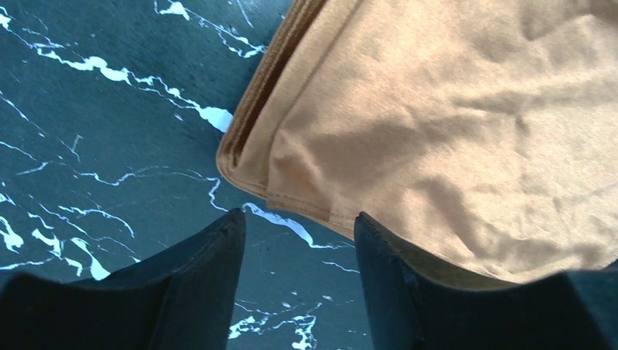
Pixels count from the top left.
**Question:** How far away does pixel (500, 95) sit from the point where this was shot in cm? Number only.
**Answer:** 16.2

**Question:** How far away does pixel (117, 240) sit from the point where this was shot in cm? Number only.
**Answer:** 17.9

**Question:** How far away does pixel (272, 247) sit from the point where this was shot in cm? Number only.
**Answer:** 19.2

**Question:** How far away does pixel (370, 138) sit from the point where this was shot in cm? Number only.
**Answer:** 16.4

